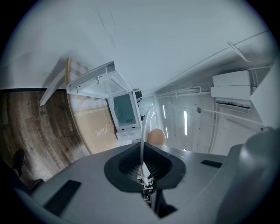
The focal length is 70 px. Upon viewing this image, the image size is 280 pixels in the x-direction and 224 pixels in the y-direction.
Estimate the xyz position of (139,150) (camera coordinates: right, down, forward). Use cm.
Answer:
(-0.2, 6.1, 9.4)

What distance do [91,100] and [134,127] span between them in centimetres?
41.1

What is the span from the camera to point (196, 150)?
276.6cm

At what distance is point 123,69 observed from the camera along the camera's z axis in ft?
2.456

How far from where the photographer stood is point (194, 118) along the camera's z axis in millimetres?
2770

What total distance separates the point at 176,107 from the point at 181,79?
2.837m

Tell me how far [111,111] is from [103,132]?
0.207 meters

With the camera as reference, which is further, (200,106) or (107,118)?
(200,106)

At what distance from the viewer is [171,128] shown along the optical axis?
5.352 m

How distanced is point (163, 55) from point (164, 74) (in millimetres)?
742

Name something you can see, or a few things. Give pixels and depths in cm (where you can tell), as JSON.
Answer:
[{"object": "tan table mat", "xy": [94, 127], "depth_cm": 34.2}, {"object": "brown egg", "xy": [156, 137]}, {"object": "thin white round plate", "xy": [144, 133]}, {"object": "white microwave oven", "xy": [123, 110], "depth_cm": 58.9}]

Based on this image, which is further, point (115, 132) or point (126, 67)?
point (126, 67)

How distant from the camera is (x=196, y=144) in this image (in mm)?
2791

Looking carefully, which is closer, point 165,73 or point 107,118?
point 107,118

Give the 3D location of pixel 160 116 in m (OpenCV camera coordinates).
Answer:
(1.811, 0.512, 5.981)

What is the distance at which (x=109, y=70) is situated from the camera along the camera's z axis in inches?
7.09

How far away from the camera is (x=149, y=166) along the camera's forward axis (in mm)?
85

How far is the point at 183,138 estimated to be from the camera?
3876mm
